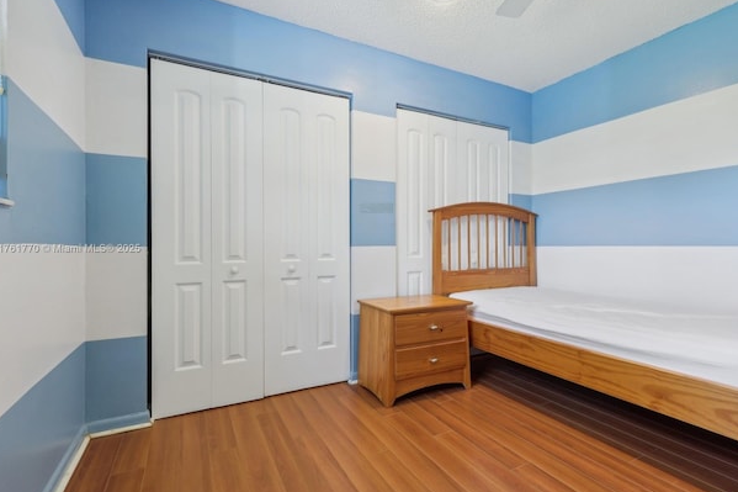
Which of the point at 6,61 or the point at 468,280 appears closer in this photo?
the point at 6,61

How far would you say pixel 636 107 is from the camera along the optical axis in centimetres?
239

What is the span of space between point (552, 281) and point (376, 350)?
187 centimetres

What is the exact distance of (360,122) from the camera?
2378 millimetres

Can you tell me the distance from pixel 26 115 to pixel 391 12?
6.11 feet

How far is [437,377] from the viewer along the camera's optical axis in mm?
2132

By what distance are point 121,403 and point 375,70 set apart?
102 inches

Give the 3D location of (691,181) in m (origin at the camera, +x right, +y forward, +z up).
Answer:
(2.09, 2.10, 0.41)

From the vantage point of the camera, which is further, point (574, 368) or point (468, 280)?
point (468, 280)

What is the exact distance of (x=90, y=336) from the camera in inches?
66.9

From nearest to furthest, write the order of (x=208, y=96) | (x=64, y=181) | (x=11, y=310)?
(x=11, y=310) → (x=64, y=181) → (x=208, y=96)

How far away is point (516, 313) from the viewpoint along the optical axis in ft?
6.53

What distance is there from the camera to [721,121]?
198cm

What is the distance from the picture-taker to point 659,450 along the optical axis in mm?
1518

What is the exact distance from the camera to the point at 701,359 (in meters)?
1.22

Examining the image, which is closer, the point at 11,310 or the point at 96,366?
the point at 11,310

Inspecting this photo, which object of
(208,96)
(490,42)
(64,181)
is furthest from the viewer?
(490,42)

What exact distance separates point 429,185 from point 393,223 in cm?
47

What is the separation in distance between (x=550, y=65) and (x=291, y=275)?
263 centimetres

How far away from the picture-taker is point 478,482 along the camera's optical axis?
51.9 inches

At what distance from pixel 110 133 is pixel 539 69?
3.05 metres

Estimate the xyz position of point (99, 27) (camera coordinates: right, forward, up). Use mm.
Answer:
(-1373, 1740, 1111)

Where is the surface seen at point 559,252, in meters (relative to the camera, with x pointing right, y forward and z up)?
(1.71, 2.92, -0.06)
